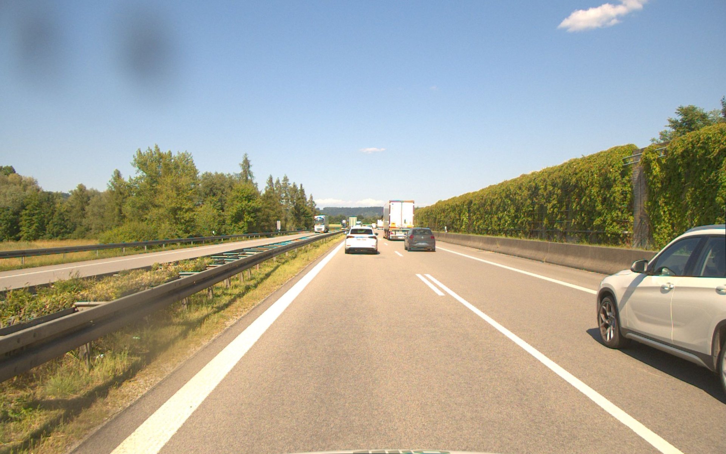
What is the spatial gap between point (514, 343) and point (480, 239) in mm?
37525

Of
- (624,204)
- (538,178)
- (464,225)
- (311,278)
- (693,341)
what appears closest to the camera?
(693,341)

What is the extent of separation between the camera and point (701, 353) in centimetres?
590

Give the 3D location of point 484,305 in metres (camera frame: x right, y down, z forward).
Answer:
(2.22, 1.49, 11.71)

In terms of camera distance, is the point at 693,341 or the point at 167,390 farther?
the point at 693,341

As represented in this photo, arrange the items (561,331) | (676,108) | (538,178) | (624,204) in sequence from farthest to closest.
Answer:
(676,108) → (538,178) → (624,204) → (561,331)

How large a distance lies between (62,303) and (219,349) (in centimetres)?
187

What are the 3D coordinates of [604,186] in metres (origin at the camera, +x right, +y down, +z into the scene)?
(9.92, -1.48, 25.73)

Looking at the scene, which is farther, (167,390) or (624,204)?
(624,204)

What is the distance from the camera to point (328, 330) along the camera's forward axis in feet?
28.6

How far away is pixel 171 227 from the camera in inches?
2321

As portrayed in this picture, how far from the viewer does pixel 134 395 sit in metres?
5.46

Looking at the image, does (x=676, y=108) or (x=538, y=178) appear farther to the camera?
(x=676, y=108)

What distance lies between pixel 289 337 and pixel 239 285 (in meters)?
6.92

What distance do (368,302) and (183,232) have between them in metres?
50.3

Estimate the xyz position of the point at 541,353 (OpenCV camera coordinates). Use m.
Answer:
(2.06, 1.48, 7.28)

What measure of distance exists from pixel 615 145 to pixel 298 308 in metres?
18.8

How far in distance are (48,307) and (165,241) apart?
44.0 metres

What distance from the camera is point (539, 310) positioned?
432 inches

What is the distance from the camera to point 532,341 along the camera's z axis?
26.5 ft

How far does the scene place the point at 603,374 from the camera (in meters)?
6.30

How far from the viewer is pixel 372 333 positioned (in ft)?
27.9

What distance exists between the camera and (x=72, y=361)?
6172 mm
